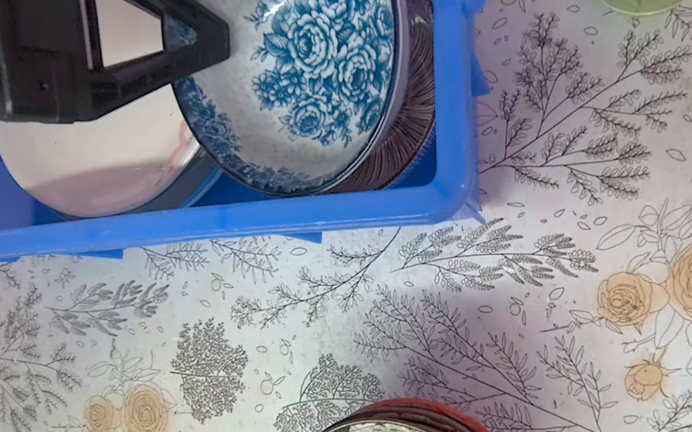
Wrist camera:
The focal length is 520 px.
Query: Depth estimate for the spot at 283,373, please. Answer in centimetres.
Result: 33.1 centimetres
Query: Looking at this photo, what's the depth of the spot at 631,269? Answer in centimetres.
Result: 24.7 centimetres
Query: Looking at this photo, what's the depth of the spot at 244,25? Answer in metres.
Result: 0.277 metres
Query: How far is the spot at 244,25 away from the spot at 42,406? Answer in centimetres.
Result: 31.4 centimetres
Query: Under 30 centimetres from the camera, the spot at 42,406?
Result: no
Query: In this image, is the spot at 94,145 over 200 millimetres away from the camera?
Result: yes
